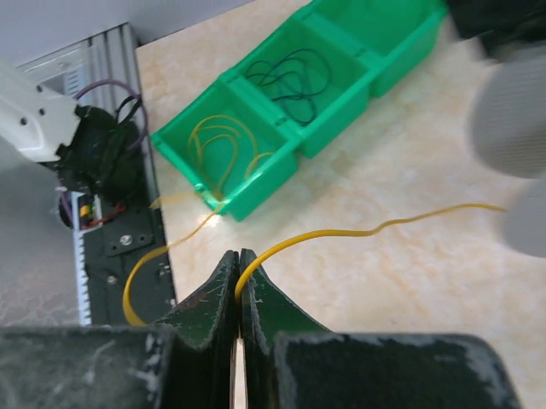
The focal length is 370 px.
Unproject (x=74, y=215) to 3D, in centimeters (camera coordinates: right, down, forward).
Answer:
(-28.2, 1.5, 50.6)

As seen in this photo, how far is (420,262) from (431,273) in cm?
1.5

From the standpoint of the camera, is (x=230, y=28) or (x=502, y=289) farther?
(x=230, y=28)

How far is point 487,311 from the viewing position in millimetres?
385

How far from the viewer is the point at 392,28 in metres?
0.520

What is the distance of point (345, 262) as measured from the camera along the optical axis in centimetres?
42.6

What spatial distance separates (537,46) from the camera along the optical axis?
0.492 feet

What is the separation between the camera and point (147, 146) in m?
0.529

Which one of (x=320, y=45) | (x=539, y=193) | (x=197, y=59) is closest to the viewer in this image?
(x=539, y=193)

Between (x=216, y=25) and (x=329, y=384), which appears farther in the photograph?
(x=216, y=25)

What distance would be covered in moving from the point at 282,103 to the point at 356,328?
30.2 cm

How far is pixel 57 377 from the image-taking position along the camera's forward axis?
2.9 cm

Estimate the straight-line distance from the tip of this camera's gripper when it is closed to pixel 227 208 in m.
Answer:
0.246

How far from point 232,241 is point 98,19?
1.503 feet

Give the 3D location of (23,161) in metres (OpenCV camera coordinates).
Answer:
(-0.396, -0.068, 0.557)

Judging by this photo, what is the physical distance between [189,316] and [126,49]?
2.096ft

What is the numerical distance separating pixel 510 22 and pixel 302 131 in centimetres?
28.0

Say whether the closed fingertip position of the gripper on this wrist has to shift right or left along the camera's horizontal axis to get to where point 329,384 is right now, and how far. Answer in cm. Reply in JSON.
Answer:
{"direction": "right", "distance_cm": 1.8}

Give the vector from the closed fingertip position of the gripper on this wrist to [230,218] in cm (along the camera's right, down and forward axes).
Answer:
(-4.1, -0.4, 32.0)

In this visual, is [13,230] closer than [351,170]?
No

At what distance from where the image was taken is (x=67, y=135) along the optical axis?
1.190 feet

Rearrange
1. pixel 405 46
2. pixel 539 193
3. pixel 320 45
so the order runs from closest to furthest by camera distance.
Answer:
pixel 539 193 < pixel 405 46 < pixel 320 45

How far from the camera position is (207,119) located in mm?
499

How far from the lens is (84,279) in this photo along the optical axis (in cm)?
46.7

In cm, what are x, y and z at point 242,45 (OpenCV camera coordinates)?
(-4.7, -24.4, 56.3)

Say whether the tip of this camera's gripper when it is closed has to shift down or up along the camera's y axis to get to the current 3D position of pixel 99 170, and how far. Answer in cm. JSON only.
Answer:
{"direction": "up", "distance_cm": 5.9}

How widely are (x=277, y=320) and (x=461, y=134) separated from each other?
1.478ft
